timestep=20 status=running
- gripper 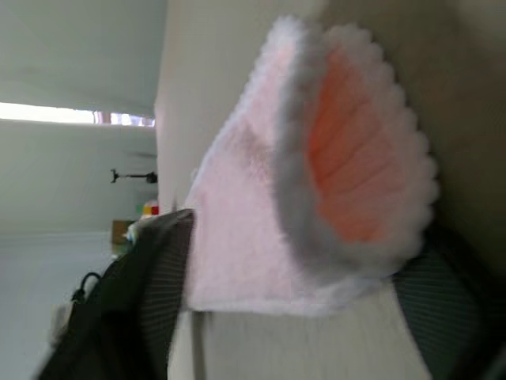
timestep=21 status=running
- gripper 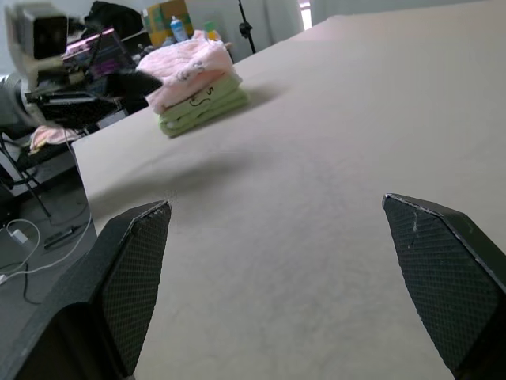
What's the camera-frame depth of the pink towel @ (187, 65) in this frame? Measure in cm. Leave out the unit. 46.8
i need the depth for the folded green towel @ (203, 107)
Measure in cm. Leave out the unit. 49.5
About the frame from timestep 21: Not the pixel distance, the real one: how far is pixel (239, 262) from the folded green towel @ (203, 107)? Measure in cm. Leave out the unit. 32.9
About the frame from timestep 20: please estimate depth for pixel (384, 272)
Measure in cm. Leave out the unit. 7.2
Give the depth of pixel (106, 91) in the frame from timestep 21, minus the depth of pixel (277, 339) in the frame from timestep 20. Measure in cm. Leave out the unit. 14.8
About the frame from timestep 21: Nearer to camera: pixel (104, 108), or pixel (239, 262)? pixel (239, 262)
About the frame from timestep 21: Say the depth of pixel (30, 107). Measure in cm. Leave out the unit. 32.9
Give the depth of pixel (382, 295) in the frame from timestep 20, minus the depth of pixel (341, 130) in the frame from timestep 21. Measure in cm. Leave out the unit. -23.3
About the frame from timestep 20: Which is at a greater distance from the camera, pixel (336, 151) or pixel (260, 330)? pixel (260, 330)
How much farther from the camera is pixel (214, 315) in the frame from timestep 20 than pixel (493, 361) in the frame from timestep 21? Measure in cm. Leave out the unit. 26.1
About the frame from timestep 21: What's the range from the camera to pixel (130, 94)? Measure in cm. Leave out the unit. 34.1
